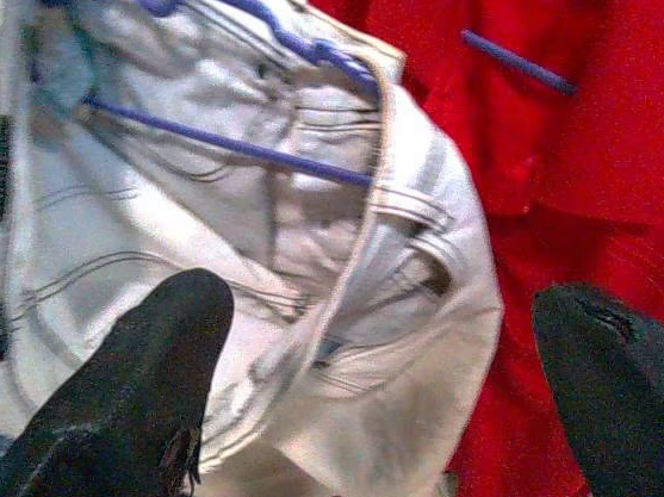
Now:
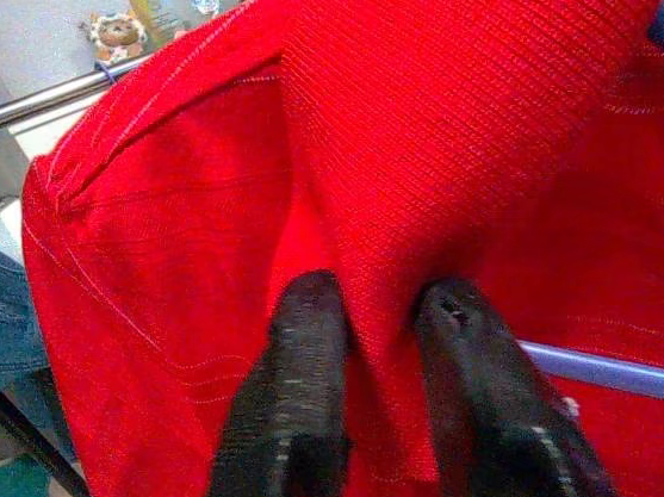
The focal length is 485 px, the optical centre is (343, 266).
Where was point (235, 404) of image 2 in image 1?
on the gripper
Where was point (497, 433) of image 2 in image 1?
on the gripper
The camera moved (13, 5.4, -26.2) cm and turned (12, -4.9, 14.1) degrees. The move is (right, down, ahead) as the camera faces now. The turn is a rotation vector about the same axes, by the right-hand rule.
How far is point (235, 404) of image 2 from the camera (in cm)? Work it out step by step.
Match in image 1: it moves with the camera, so can't triangulate
Estimated depth: about 6.6 cm
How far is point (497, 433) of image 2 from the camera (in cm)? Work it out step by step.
Match in image 1: it moves with the camera, so can't triangulate
Estimated depth: about 5.9 cm
